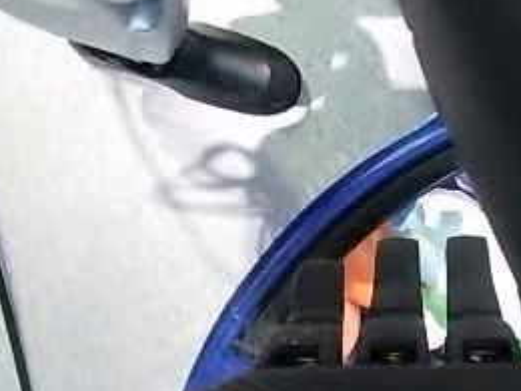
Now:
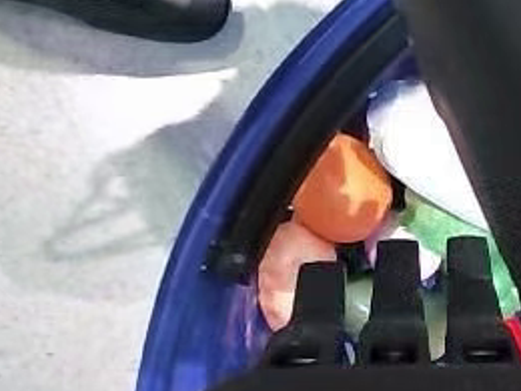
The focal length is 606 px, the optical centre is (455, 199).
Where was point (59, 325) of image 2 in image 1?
[123, 340]
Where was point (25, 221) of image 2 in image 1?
[109, 250]
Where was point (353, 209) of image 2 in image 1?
hidden
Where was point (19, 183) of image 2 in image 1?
[109, 218]
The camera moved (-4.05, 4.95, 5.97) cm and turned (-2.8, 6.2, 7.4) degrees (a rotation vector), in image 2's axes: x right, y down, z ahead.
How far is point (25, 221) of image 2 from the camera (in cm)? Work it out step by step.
Same point in image 1: (109, 250)
Lens distortion: small
Without the rotation = (109, 250) rotated by (2.8, -6.2, -7.4) degrees = (27, 274)
Disparity in y = 274 − 221 = 53 px
Pixels from centre = 274 − 199 = 75 px
Depth = (focal length × move down − pixels from centre × move ahead) / disparity = (606 × 4.95 − 75 × 5.97) / 53 = (2999.7 − 447.75) / 53 = 2551.95 / 53 = 48.1 cm
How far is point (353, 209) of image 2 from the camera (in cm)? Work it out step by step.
Same point in image 1: hidden, so can't triangulate
Depth ≈ 41.0 cm
